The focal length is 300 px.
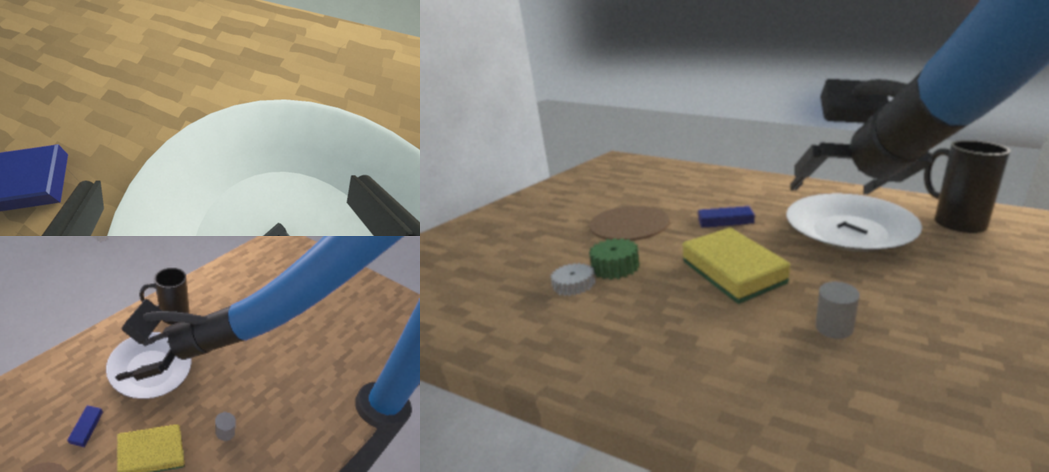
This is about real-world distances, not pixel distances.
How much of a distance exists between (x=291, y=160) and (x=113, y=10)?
0.196m

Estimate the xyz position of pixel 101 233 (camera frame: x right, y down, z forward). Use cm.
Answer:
(-5.5, 5.8, 15.3)

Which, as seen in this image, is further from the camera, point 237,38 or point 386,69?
point 237,38

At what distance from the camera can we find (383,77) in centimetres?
20.0

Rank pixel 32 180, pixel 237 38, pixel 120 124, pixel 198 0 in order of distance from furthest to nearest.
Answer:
pixel 198 0
pixel 237 38
pixel 120 124
pixel 32 180

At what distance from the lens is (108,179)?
17.0 cm

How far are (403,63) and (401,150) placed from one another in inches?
3.48

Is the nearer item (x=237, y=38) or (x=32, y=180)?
(x=32, y=180)

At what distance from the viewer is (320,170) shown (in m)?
0.159

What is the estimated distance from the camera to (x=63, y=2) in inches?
10.66

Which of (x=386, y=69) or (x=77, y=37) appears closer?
(x=386, y=69)

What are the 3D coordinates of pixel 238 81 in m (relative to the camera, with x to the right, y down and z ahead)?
(0.019, -0.025, 0.205)

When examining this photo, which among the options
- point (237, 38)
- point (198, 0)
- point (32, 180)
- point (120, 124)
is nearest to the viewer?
point (32, 180)

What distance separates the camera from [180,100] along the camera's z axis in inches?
7.84

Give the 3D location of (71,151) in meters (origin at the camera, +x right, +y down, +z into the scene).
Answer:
(-0.083, 0.020, 0.182)

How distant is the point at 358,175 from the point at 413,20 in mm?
1817

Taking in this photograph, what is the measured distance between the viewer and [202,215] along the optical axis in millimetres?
151

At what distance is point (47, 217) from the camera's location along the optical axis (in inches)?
6.28

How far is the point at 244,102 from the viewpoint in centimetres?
19.5

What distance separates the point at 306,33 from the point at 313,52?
0.070 ft

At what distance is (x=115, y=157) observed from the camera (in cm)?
17.8

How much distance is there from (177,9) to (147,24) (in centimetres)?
3.0

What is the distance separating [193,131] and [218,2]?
144mm
